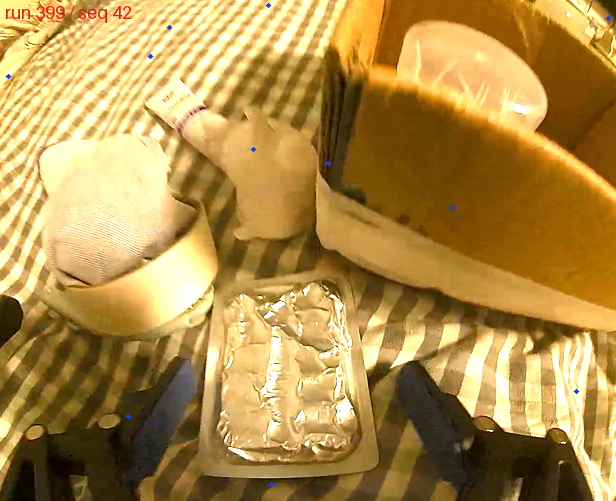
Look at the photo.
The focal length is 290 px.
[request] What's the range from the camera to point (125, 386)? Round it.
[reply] 11 cm.
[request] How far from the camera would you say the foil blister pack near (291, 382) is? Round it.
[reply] 10 cm.
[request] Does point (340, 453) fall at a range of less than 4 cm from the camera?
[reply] No.
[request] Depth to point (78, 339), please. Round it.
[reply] 11 cm.
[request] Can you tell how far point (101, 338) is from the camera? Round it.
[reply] 12 cm.
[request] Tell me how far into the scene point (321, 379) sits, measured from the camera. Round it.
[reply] 10 cm.
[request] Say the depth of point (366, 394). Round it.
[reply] 10 cm.
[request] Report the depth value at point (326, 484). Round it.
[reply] 8 cm.
